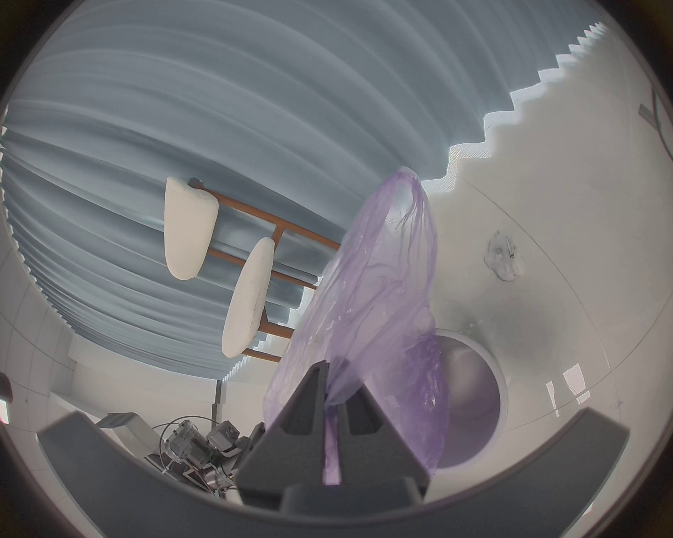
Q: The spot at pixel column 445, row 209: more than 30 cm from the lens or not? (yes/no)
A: yes
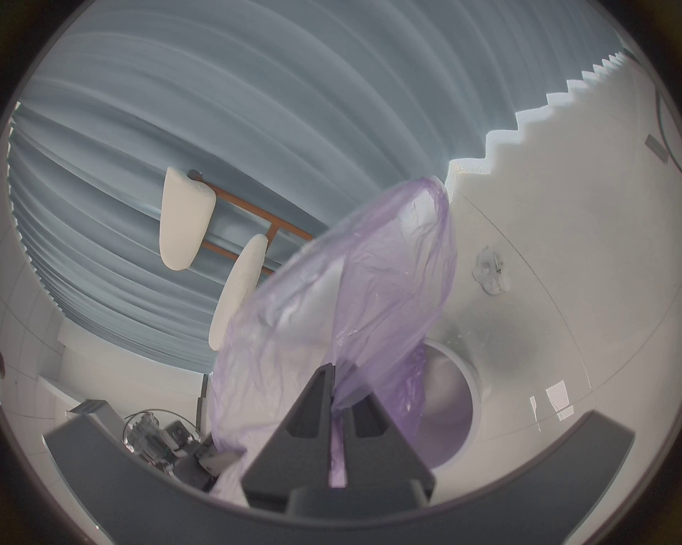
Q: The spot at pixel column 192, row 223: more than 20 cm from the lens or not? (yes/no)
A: yes
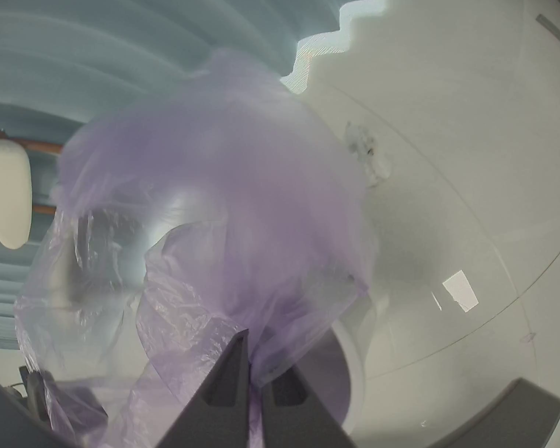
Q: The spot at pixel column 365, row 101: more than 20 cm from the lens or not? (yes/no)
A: yes
